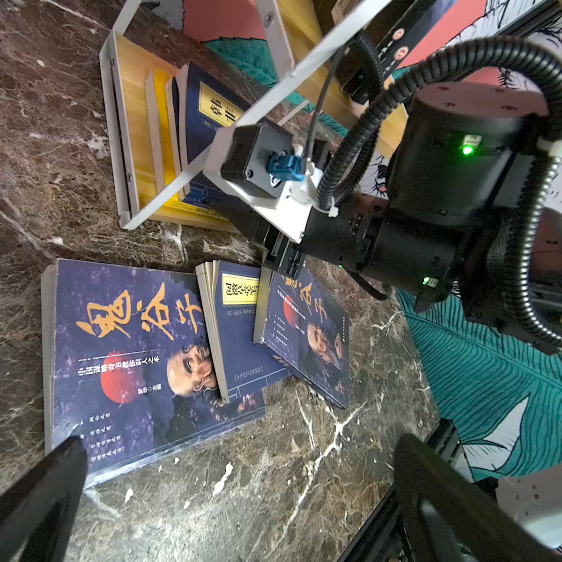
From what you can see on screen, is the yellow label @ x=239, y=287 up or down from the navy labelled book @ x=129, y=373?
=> up
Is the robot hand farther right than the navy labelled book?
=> yep
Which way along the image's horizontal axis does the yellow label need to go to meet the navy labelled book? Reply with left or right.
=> left
